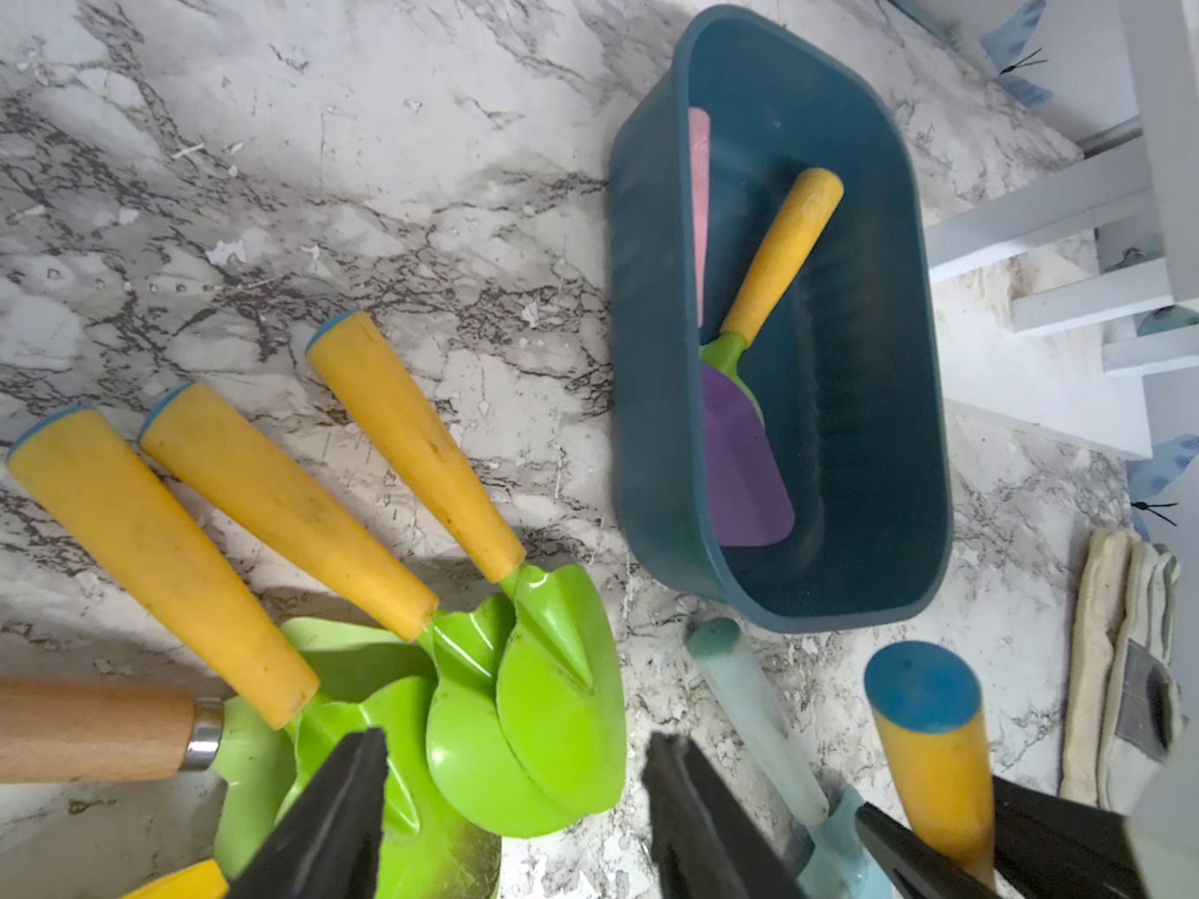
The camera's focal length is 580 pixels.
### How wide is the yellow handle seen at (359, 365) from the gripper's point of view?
2cm

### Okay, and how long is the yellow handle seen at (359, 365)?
10cm

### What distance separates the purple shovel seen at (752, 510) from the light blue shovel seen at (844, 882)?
18cm

